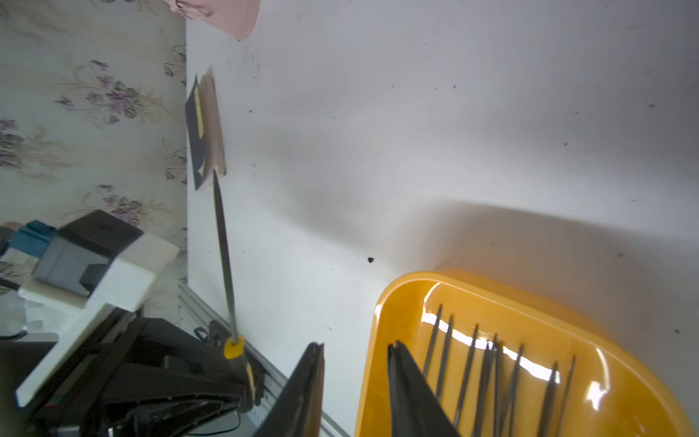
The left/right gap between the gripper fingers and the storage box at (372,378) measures 0.02 meters right.
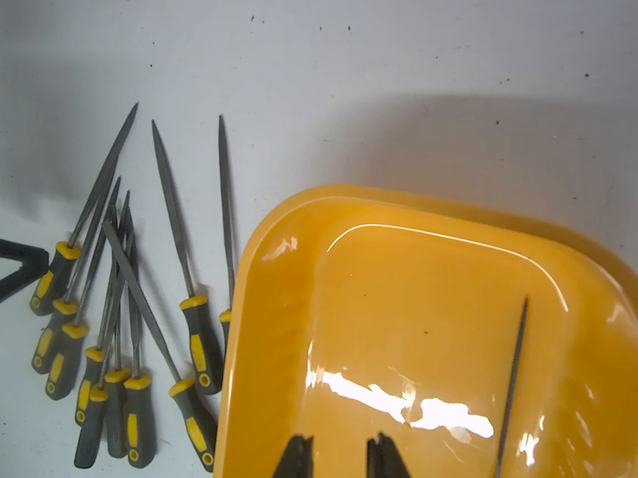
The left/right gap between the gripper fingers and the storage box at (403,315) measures 0.04 meters right.
